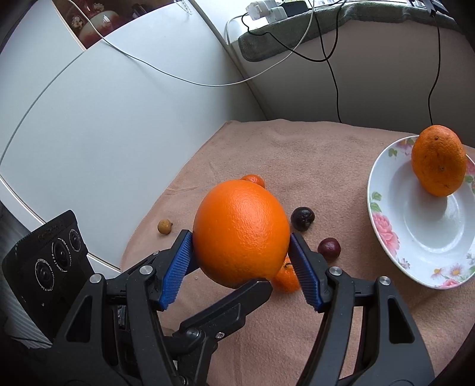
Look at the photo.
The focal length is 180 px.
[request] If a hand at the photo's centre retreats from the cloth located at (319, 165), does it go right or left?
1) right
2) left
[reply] 2
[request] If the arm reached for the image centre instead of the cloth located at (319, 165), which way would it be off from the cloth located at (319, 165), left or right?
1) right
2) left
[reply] 2
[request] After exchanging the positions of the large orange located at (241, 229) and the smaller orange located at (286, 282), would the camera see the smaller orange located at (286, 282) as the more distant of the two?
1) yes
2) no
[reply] 2
